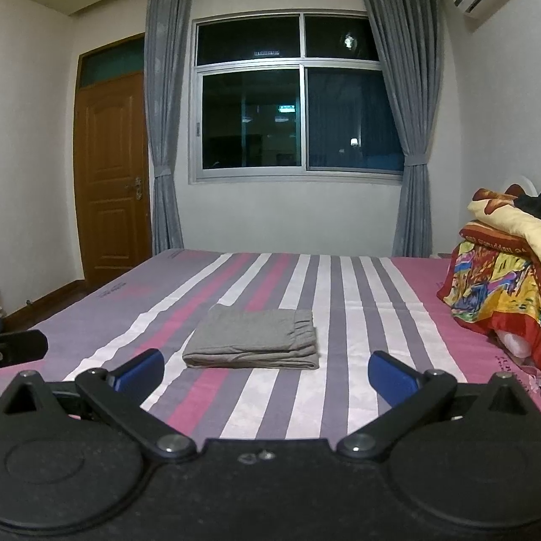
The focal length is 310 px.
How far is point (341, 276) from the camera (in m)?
1.226
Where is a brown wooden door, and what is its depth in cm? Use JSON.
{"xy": [112, 178], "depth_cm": 217.6}
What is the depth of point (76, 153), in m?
2.126
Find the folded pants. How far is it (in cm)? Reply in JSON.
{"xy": [255, 338], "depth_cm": 72.6}
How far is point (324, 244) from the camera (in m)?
2.201
